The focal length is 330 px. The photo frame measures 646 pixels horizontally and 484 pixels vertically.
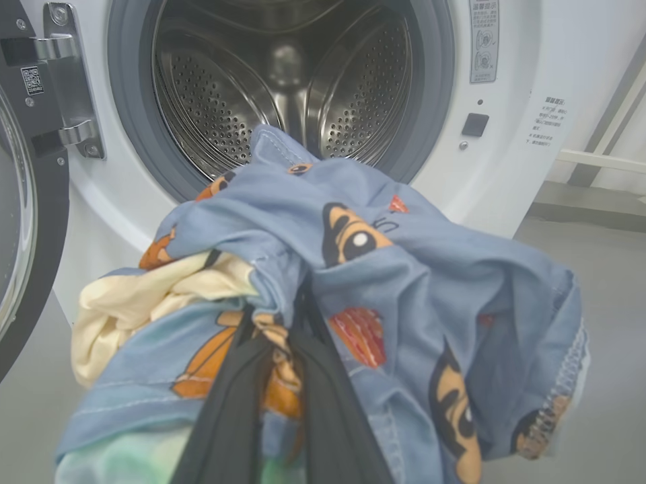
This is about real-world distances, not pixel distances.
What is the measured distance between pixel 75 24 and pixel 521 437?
39.6 centimetres

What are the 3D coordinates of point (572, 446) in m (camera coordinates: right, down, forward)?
(0.400, 0.329, 0.563)

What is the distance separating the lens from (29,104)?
230mm

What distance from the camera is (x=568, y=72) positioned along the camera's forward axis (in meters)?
0.310

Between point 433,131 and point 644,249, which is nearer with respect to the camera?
point 433,131

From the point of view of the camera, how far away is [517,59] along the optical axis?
1.016 feet

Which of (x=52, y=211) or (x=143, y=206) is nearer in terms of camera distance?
(x=52, y=211)

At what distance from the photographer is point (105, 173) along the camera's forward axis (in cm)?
33.1

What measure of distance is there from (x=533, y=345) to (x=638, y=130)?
1.622 meters

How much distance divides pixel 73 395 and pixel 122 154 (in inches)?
15.45

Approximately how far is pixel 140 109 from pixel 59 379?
46.6cm

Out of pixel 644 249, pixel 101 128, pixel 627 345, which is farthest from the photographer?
pixel 644 249

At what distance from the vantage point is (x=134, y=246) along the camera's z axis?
0.370 meters

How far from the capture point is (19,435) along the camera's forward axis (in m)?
0.415

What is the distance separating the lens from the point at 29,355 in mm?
507

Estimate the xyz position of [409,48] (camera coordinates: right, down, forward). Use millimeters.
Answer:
(82, -185, 320)

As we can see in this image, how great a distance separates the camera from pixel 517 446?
4.75 inches

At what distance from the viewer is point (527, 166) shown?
36.1 centimetres

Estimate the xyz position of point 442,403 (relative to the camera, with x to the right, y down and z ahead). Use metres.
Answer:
(0.031, 0.042, 0.089)

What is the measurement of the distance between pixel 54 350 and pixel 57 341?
0.054 ft

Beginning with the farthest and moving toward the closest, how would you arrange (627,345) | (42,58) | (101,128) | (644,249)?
1. (644,249)
2. (627,345)
3. (101,128)
4. (42,58)

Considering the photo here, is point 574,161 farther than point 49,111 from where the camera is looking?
Yes

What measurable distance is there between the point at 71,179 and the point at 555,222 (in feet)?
4.876
